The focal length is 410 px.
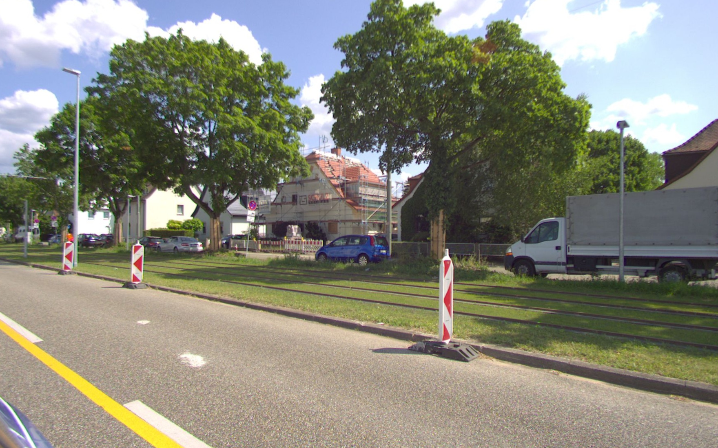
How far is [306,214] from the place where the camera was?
41058mm

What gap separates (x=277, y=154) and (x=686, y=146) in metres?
24.3

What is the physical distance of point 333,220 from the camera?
3872 cm

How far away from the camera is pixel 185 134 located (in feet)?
90.2

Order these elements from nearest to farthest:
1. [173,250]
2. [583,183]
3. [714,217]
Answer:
[714,217] → [583,183] → [173,250]

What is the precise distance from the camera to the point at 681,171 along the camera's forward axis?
24145 mm

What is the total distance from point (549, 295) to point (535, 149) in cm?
580

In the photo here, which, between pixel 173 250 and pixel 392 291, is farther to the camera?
pixel 173 250

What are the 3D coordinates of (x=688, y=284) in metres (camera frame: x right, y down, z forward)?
(8.28, 1.48, 10.61)

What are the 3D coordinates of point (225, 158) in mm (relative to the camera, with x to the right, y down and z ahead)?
(-8076, -3884, 24269)

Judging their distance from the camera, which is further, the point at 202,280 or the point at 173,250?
the point at 173,250

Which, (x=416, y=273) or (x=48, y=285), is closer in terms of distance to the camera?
(x=48, y=285)

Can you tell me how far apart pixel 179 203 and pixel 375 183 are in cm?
3726

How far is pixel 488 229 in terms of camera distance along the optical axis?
77.5 ft

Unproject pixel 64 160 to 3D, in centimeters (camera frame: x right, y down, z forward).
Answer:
(-2469, -516, 3312)

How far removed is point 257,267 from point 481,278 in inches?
420

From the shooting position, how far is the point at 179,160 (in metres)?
25.2

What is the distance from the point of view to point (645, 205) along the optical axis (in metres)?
12.3

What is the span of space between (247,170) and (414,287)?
64.2ft

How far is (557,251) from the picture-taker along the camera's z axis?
13743 mm

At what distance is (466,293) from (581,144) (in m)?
7.59

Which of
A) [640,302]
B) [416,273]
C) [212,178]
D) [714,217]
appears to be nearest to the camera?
[640,302]

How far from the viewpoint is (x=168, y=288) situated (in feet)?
35.0
